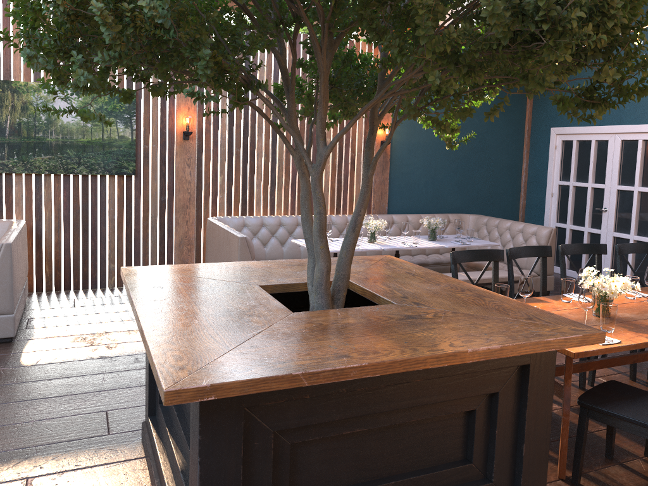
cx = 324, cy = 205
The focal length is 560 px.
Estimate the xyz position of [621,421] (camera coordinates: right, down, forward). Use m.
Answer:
(1.48, 1.08, 2.79)

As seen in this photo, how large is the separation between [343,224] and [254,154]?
152 centimetres

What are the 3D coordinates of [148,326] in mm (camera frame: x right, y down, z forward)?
(-677, 469, 2160)

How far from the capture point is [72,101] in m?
6.23

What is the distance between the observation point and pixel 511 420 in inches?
93.6

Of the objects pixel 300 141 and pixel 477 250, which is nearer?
pixel 300 141

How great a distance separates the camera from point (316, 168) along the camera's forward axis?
8.37ft

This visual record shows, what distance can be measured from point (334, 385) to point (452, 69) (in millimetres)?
1226

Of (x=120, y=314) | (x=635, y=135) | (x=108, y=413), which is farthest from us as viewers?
(x=635, y=135)

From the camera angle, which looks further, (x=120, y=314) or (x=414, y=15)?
(x=120, y=314)

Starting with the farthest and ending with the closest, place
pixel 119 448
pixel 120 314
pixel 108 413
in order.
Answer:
pixel 120 314 → pixel 108 413 → pixel 119 448

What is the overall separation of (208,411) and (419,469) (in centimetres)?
101

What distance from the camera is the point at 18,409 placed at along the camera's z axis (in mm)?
3550

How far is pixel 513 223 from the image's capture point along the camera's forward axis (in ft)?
25.0

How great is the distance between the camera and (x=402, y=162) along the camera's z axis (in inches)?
321

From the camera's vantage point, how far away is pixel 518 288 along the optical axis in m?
3.49

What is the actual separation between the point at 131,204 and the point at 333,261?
12.7 feet

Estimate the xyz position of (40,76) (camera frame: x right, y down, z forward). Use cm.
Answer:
(-311, -142, 614)

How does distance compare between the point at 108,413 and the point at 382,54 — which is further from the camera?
the point at 108,413

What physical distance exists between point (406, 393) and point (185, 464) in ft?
3.40

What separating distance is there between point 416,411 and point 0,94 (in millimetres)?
5688

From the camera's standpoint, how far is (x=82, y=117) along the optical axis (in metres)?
2.91

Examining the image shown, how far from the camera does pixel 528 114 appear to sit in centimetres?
894
